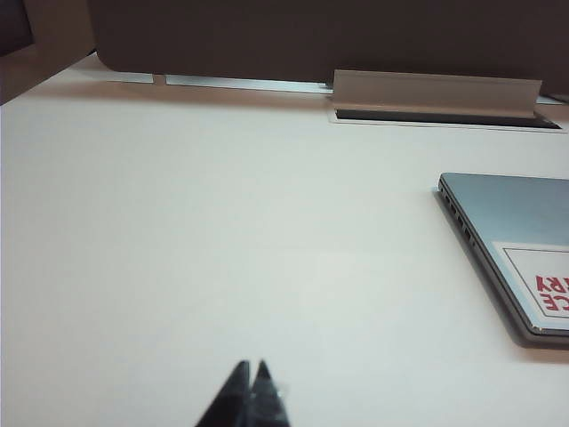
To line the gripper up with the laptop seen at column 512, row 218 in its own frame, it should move 0.22m right and 0.11m down.
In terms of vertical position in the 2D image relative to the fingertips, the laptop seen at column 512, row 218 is further up.
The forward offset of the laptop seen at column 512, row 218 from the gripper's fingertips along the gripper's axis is 0.27m.
